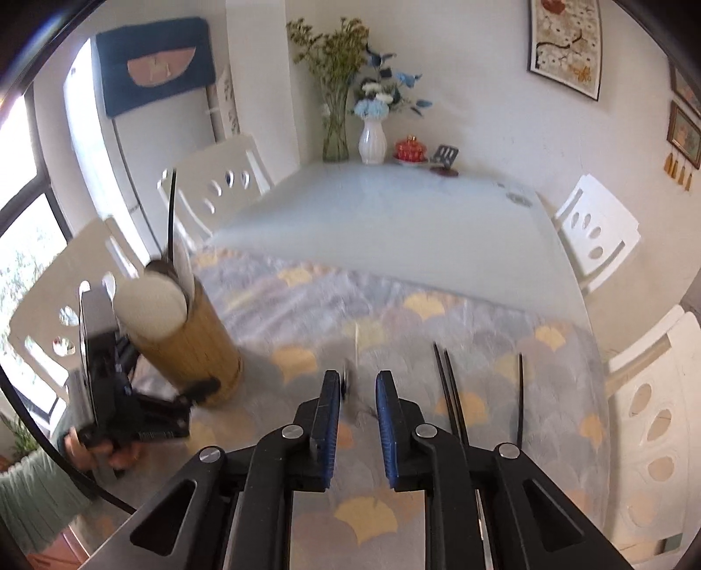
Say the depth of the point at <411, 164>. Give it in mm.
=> Approx. 769 millimeters
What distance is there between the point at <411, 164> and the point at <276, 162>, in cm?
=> Approx. 46.3 centimeters
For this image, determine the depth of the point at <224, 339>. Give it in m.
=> Approx. 0.259 meters
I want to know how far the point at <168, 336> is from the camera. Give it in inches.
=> Approx. 7.2 inches
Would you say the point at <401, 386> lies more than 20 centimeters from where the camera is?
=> Yes
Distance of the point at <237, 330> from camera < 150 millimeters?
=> No
